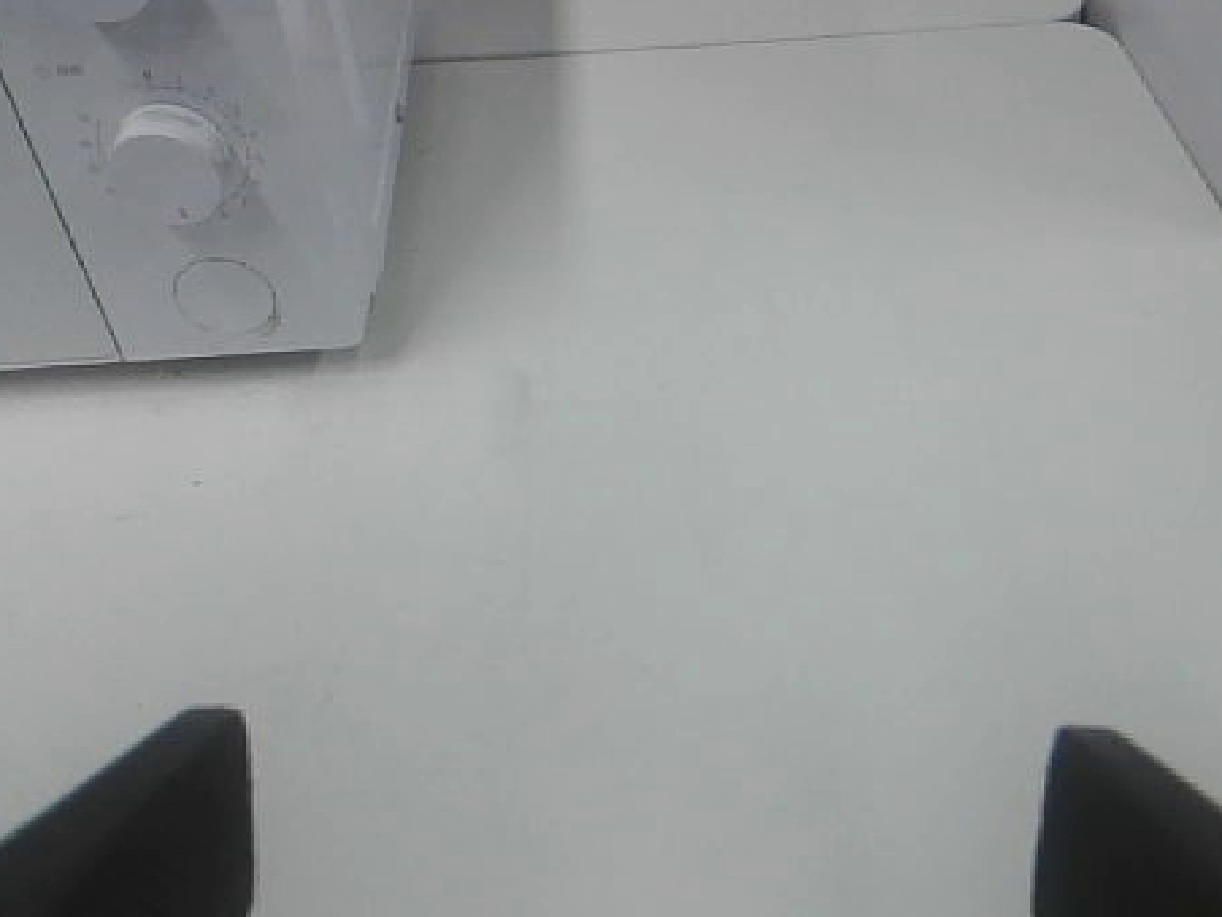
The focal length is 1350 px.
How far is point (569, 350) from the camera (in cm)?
53.5
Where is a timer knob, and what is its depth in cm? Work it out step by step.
Pixel: (174, 158)
Endpoints: (147, 213), (200, 115)
Size in the image = √((200 − 147)² + (213 − 115)²) = 111 px
Physical size ≈ 3.7 cm
Distance from the camera = focal length × physical size / size in the image = 1350 × 3.7 / 111 = 45.0 cm
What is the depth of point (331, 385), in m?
0.525
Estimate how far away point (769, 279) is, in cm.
56.2
